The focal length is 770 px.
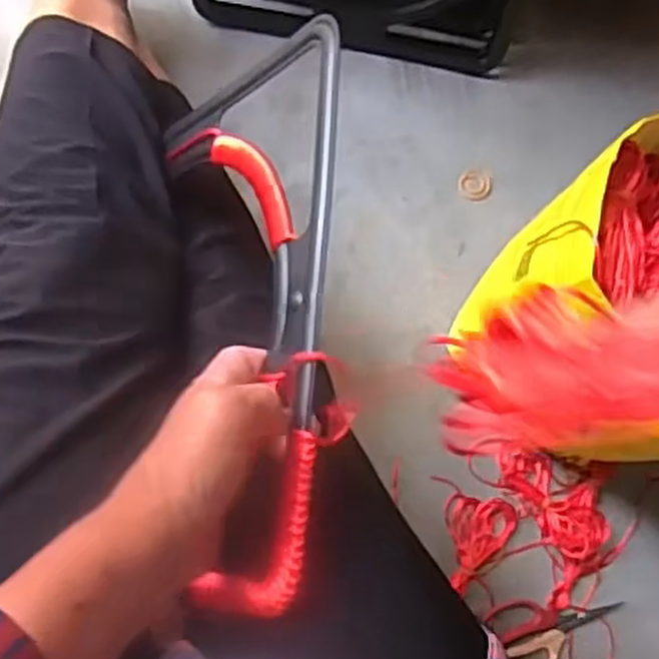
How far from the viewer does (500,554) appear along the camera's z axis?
2.462ft

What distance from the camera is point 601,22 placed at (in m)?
0.961

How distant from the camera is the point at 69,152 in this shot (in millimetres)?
512

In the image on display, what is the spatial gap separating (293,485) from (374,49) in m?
0.598

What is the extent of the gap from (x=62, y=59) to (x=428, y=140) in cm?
40.3

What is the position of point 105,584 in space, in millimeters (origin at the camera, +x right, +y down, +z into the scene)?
(-93, 106, 302)

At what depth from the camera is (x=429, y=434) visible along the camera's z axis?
785 millimetres

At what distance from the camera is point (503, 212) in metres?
0.833

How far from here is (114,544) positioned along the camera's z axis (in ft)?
1.013

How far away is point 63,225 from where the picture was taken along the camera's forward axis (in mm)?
464

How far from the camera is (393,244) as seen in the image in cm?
81.2

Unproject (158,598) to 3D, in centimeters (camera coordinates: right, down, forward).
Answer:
(-7.6, 12.0, 32.5)

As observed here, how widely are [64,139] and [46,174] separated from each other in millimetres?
35

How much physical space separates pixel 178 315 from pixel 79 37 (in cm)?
23.6

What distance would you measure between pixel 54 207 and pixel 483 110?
526 millimetres

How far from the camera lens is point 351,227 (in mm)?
824

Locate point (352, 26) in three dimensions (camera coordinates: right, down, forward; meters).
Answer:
(0.019, -0.297, 0.833)
